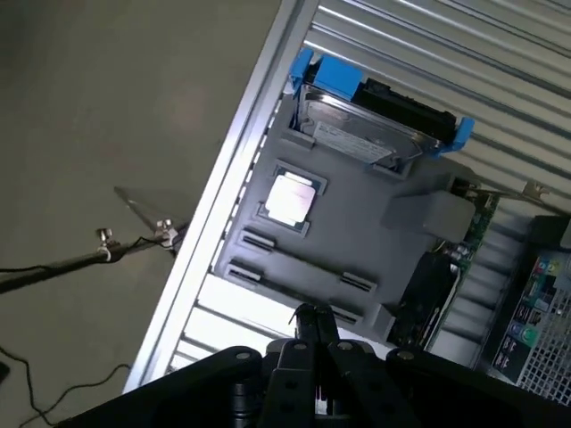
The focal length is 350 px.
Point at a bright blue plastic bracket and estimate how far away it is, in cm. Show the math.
Pixel: (337, 78)
Edges: (319, 69), (357, 86)
Apparent size = √((357 − 319)² + (86 − 69)²) = 42 px
Real size ≈ 2.5 cm
Depth = focal length × real size / apparent size = 350 × 2.5 / 42 = 20.8 cm
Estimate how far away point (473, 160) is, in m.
0.37
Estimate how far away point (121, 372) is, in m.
1.24
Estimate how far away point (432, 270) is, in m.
0.31
